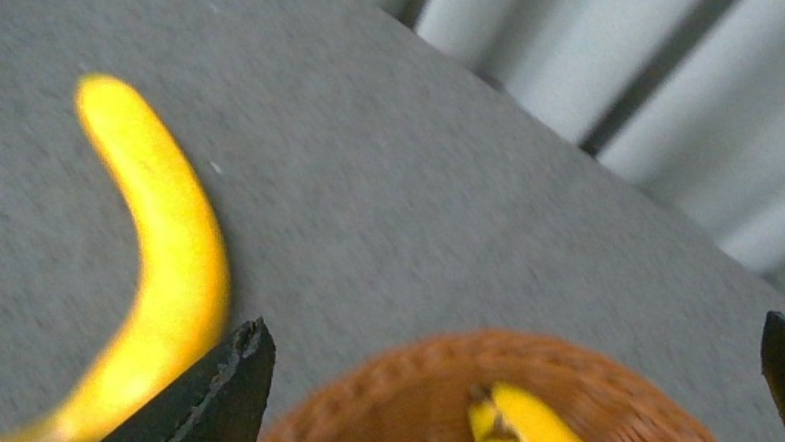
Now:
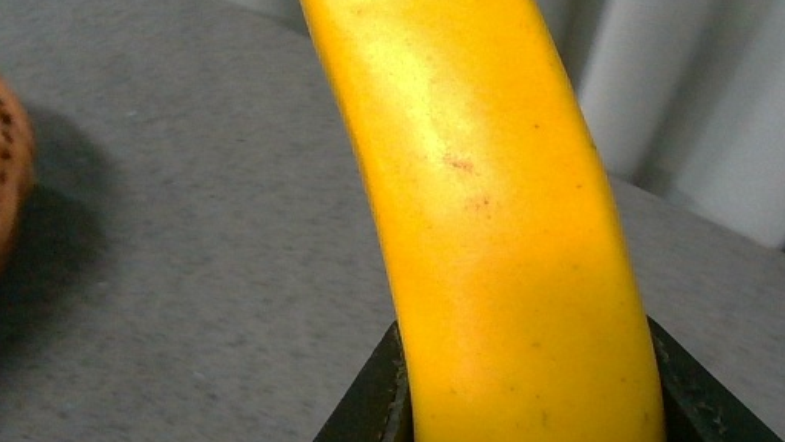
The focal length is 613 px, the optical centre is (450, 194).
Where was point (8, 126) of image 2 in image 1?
out of view
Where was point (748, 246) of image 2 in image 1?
[552, 136]
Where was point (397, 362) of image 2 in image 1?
on the gripper
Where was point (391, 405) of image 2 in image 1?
on the gripper
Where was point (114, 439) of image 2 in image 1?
out of view
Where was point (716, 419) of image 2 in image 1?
on the gripper
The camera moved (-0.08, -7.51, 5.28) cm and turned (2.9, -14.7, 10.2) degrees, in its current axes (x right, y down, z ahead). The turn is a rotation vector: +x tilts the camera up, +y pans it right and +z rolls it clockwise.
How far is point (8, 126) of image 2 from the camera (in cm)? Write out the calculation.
Match in image 1: out of view, so can't triangulate
Estimated depth ≈ 30.2 cm
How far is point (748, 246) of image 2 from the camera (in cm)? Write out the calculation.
Match in image 1: (552, 136)
Lens distortion: small
Without the rotation = (552, 136) rotated by (-2.9, 14.7, -10.2) degrees = (713, 131)
Disparity in y = 131 - 246 = -115 px
Pixels from centre = 131 - 194 = -63 px
Depth = (focal length × move down - pixels from centre × move ahead) / disparity = (613 × (-7.51) - (-63) × 5.28) / (-115) = (-4603.63 - (-332.64)) / (-115) = -4270.99 / (-115) = 37.1 cm
